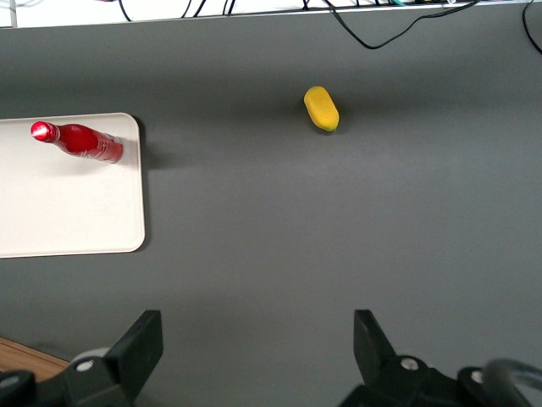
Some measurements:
Depth of the spot at pixel x=112, y=76 from the viewer? about 627 mm
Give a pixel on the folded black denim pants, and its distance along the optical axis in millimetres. no folded black denim pants in this image
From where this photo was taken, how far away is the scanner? not in the image
What's the distance from my viewpoint to the spot at pixel x=88, y=377? about 94 mm
Compute the depth of the tray in camera coordinates. about 632 mm
